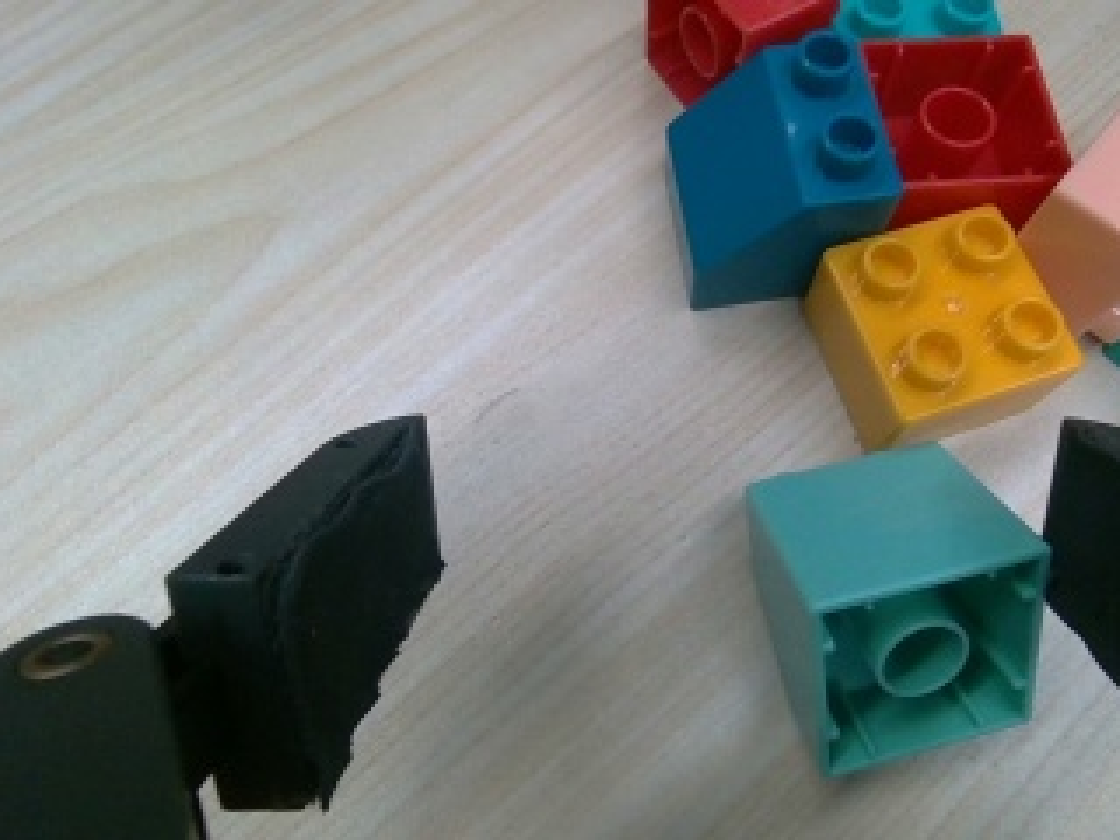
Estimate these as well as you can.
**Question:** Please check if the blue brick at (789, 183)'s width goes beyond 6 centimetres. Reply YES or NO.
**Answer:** NO

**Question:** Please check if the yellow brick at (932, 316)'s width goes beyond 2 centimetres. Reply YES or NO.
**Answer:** YES

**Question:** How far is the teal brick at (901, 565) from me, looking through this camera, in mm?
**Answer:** 84

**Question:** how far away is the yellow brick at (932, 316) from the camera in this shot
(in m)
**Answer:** 0.119

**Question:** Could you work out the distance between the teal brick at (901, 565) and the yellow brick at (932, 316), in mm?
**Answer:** 51

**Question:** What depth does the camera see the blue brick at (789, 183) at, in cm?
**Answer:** 11.7

